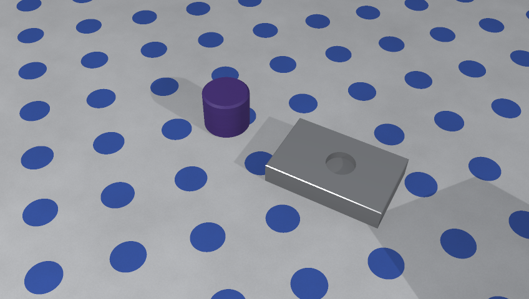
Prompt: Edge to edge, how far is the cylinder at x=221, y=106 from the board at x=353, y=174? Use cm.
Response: 3.3

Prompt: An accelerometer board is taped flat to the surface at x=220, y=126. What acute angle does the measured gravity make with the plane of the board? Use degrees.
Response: 0

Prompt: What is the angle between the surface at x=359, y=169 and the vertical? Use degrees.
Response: 89

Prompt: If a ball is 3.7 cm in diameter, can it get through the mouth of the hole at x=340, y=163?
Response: no

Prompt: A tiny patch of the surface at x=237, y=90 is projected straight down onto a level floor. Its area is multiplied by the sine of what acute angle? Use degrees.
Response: 90

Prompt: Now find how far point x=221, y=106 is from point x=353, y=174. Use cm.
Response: 9.7

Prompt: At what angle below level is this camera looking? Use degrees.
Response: 47

